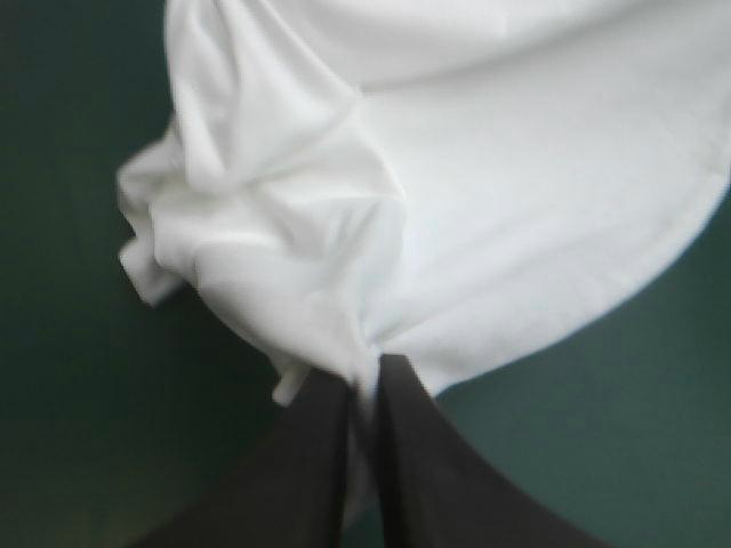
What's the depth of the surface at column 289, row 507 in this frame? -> ~6.6 cm
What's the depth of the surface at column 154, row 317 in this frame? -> ~31.9 cm
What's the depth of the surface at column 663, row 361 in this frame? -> ~31.1 cm
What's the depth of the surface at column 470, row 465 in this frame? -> ~7.6 cm
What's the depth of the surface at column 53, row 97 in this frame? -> ~35.8 cm
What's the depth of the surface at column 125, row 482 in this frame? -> ~29.6 cm
